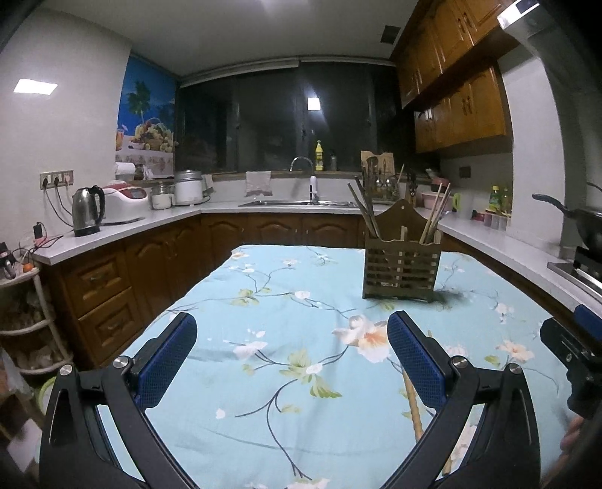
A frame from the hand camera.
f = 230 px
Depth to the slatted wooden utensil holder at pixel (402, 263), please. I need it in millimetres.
380
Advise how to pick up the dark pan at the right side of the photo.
Grip it by its long handle
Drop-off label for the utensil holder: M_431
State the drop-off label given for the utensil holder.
The drop-off label for the utensil holder is M_431.
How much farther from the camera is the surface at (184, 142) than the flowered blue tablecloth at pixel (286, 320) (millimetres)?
1758
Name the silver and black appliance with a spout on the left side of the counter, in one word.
Kettle
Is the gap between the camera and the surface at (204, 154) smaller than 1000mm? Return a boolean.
false
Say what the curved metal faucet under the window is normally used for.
Running water into the sink
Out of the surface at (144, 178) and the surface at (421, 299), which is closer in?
surface at (421, 299)
